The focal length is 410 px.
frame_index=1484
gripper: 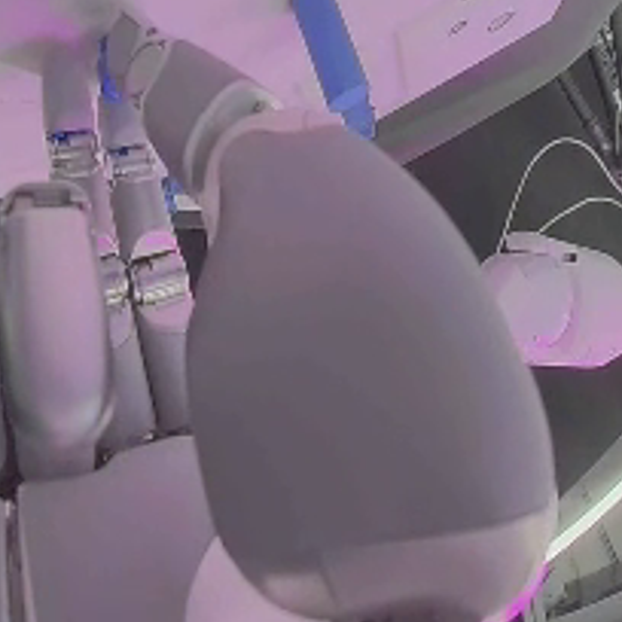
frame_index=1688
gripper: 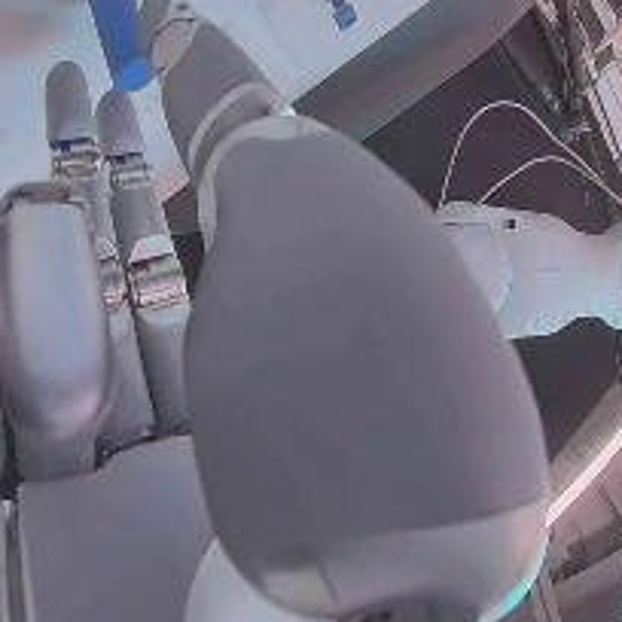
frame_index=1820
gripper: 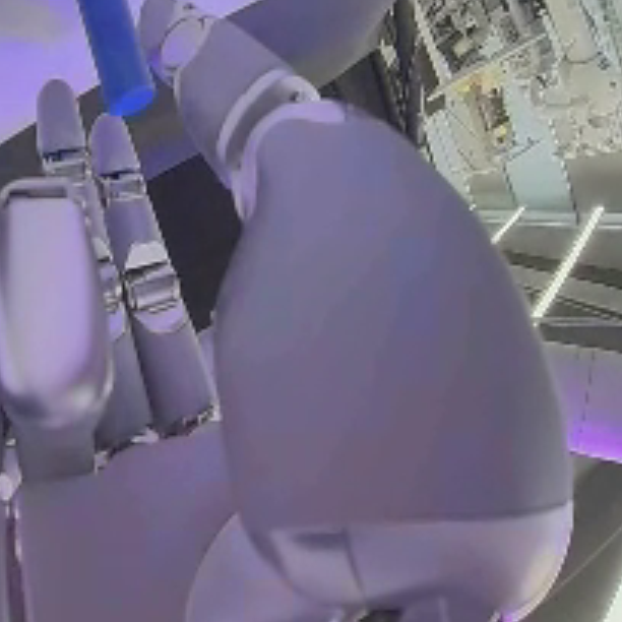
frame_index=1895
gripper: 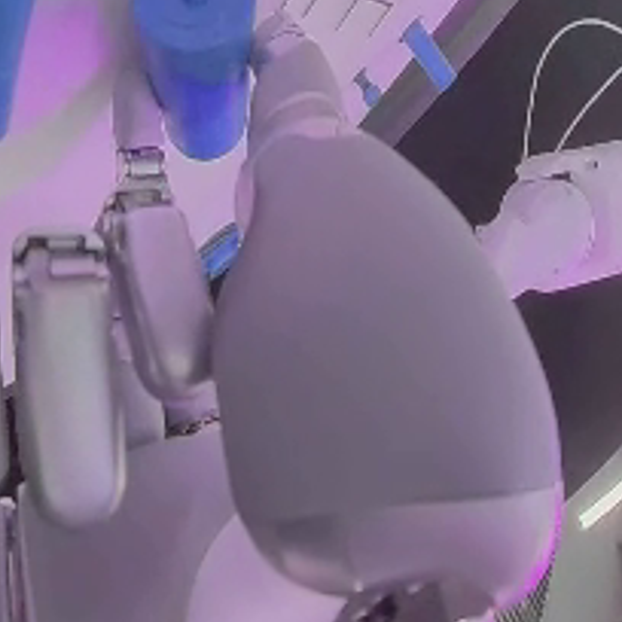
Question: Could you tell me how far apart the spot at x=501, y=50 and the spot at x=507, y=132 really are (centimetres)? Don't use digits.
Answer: twelve centimetres

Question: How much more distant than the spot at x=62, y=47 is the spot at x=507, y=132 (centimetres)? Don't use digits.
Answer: sixty-three centimetres

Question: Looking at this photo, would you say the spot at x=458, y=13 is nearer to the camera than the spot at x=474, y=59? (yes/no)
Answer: yes

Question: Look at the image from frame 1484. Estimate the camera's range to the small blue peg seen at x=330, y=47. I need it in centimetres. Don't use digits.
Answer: thirteen centimetres

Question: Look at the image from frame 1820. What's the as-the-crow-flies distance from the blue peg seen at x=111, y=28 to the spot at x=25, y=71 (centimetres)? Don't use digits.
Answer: eight centimetres

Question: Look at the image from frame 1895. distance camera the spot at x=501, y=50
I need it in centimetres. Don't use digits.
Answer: sixty-six centimetres

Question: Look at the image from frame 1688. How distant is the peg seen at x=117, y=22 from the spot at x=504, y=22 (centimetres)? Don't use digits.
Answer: sixty-six centimetres

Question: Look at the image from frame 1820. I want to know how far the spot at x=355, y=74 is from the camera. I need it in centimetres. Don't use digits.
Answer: sixty-eight centimetres

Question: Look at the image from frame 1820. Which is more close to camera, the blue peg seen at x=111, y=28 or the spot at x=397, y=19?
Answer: the blue peg seen at x=111, y=28

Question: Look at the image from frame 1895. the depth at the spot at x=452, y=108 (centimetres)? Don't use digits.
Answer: seventy-four centimetres

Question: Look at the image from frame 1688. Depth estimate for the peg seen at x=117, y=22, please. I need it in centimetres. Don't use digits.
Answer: eleven centimetres

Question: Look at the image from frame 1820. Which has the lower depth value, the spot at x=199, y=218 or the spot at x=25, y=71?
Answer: the spot at x=25, y=71

